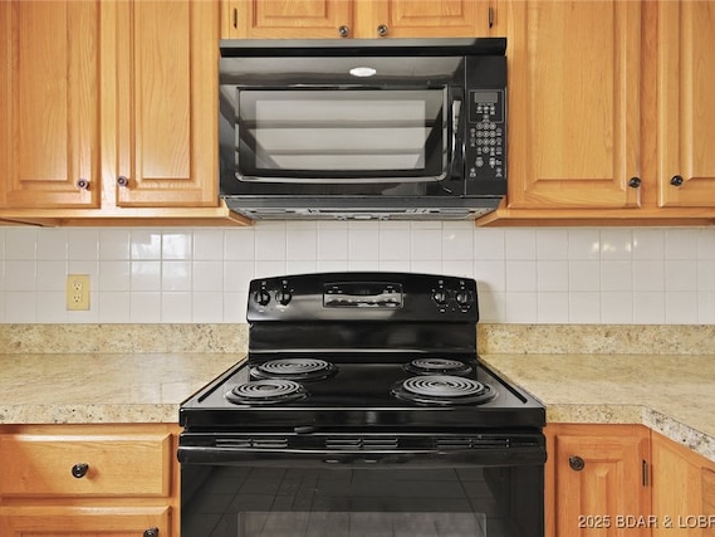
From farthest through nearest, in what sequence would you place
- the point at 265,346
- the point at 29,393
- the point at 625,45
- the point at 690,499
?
the point at 265,346 > the point at 625,45 > the point at 29,393 > the point at 690,499

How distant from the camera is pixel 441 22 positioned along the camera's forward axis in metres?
1.55

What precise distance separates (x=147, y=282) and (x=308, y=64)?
0.95 meters

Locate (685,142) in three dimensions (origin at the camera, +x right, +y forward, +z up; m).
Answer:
(0.93, 1.52, 0.36)

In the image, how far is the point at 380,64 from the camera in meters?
1.48

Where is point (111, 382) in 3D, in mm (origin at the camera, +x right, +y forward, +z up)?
(-651, 1405, -302)

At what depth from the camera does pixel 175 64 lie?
154cm

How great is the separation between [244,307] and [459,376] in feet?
2.63

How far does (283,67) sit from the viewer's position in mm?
1487

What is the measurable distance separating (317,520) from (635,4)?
162 cm

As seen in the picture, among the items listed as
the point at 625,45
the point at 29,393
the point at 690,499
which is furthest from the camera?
the point at 625,45

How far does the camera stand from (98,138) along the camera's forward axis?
1560mm

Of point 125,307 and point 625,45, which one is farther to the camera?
point 125,307

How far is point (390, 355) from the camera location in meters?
1.78

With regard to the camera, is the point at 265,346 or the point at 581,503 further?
the point at 265,346

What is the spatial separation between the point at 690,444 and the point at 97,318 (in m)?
1.79

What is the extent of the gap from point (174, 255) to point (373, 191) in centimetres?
82

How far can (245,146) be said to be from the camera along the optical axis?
1.49 meters

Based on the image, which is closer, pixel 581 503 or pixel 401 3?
pixel 581 503

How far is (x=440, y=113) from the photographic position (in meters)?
1.50

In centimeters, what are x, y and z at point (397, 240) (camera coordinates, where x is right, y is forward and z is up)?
(14, 188, 10)

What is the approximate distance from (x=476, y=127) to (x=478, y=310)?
0.63m

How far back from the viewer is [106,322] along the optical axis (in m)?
1.88
